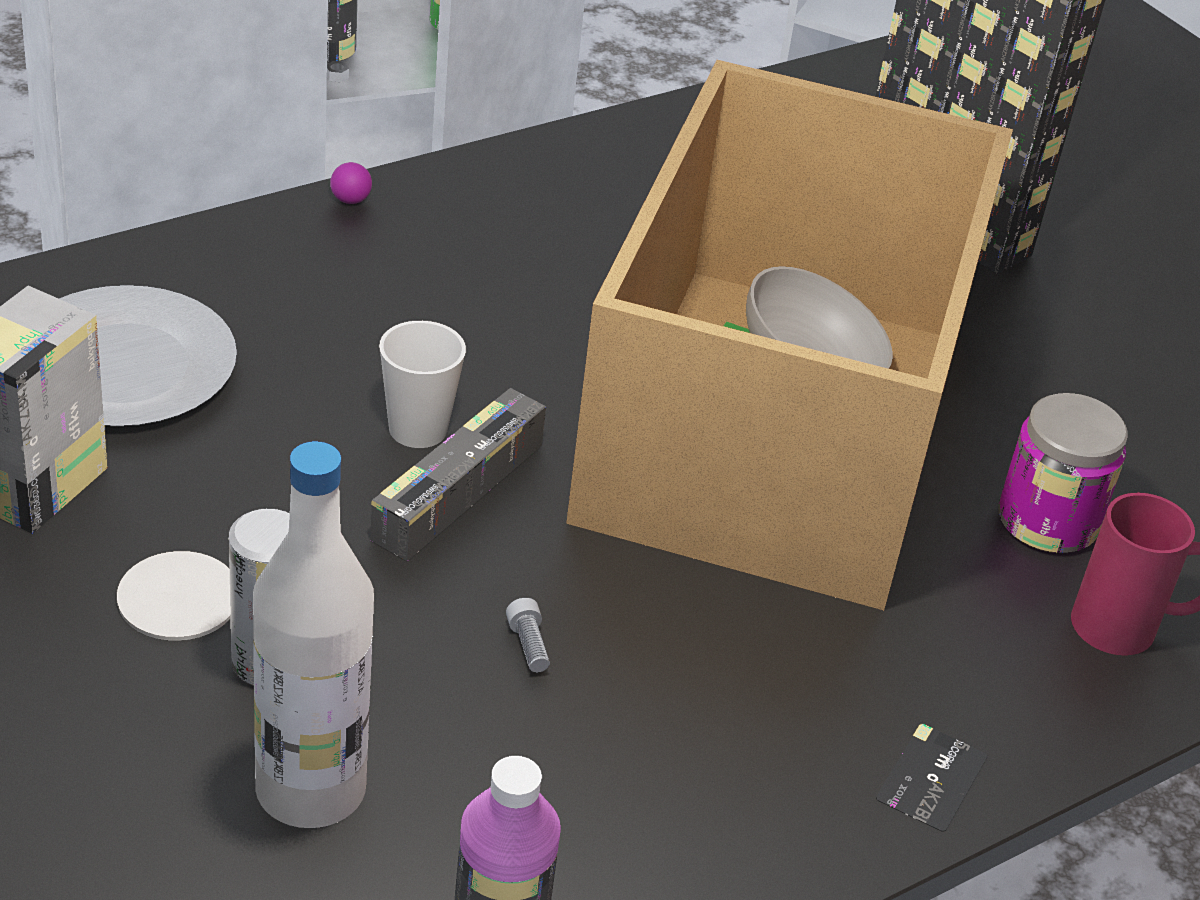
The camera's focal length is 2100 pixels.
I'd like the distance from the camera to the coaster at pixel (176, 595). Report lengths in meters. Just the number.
1.57

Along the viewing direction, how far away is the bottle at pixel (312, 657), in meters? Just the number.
1.31

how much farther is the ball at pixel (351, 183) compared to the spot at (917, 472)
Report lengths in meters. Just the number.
0.41

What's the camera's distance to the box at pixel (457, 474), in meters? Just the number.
1.64

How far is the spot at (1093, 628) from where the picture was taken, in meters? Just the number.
1.62

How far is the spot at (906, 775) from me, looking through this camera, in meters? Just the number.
1.51

